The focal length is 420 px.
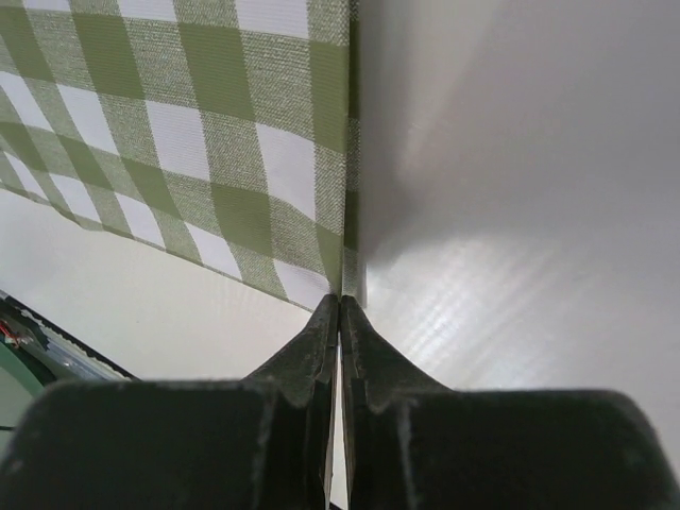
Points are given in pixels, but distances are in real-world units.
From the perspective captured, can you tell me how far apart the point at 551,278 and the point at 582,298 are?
11 millimetres

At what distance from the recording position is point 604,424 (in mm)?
32

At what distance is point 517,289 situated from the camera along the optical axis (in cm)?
13.6

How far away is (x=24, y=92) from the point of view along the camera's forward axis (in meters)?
0.19

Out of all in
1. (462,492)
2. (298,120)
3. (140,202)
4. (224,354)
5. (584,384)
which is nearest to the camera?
(462,492)

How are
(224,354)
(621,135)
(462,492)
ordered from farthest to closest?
(224,354)
(621,135)
(462,492)

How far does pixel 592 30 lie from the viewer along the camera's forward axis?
0.278 feet

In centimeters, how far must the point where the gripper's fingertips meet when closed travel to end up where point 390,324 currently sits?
4.0

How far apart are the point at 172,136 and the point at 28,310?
42.9cm

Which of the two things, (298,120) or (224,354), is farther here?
(224,354)

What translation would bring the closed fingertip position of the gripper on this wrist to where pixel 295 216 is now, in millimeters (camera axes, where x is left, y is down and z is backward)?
(16, -31, -6)

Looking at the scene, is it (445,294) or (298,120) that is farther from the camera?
(445,294)

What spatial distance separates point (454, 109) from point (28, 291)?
1.533 feet

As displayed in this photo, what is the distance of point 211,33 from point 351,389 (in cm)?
11.1

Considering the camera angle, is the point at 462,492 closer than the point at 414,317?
Yes

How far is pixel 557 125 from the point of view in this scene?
9.9 cm

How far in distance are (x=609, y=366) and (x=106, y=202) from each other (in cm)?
24.0

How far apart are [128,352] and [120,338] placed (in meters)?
0.02

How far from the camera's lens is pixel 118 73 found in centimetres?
15.2

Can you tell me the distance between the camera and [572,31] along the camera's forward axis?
86 millimetres

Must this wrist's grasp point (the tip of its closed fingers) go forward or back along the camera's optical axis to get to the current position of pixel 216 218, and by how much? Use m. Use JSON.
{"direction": "forward", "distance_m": 0.034}

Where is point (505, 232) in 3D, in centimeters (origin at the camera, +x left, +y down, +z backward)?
(-4.9, -0.7, -12.4)

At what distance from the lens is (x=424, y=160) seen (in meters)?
0.12

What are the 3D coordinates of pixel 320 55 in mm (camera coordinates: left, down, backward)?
(6, -53, -110)

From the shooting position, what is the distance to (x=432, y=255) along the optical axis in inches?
5.63

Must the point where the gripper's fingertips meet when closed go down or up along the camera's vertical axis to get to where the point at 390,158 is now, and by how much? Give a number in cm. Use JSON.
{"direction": "up", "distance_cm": 4.6}

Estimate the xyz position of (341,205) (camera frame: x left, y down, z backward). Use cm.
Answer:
(0.1, -1.6, -14.0)
